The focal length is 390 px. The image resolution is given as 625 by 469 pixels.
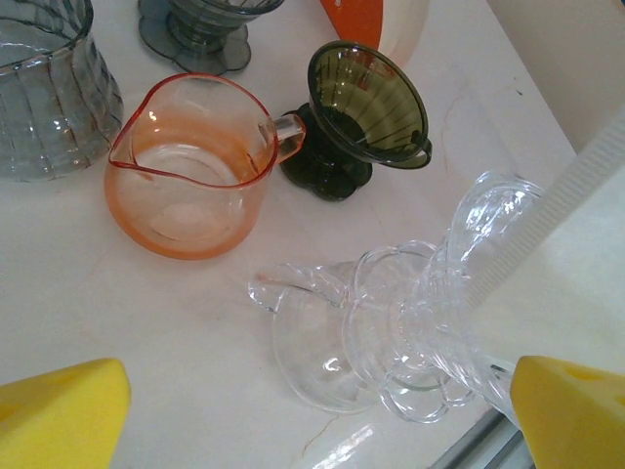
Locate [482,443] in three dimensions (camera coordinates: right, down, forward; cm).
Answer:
(14.5, 17.8, 32.5)

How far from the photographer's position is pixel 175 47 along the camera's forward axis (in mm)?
308

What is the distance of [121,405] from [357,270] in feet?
0.439

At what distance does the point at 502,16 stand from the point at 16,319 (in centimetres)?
82.4

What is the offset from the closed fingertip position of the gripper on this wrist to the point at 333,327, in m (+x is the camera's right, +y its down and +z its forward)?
(0.014, 0.037, 0.203)

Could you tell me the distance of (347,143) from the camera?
262 mm

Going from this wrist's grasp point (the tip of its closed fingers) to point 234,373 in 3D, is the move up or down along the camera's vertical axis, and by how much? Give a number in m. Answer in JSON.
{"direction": "down", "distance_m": 0.057}

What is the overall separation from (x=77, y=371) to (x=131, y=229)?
0.590 ft

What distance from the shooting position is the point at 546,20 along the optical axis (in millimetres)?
637

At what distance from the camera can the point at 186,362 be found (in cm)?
24.0

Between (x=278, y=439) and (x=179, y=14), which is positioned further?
(x=179, y=14)

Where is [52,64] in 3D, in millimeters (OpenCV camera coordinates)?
(-122, -79, 177)

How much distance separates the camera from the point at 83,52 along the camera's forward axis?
19.0 cm

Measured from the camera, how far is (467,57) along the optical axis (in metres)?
0.551

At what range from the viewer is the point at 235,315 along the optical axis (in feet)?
0.869

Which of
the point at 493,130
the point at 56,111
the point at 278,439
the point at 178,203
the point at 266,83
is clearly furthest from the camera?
the point at 493,130

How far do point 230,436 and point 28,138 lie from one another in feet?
0.678

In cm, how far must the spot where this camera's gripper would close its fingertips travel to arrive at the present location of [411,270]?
13.9

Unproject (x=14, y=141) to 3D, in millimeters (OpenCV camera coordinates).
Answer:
(-159, -49, 202)

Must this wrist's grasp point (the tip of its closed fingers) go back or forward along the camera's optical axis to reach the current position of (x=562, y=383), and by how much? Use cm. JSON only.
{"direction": "back", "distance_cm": 1.8}

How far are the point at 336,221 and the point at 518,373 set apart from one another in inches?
9.78

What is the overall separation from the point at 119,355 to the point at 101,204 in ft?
0.318

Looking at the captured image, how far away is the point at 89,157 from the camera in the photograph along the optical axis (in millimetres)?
236

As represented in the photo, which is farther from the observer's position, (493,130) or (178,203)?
(493,130)

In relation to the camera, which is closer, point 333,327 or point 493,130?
point 333,327

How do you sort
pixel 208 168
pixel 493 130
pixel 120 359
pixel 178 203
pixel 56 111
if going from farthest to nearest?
1. pixel 493 130
2. pixel 208 168
3. pixel 178 203
4. pixel 120 359
5. pixel 56 111

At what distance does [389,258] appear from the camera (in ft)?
0.707
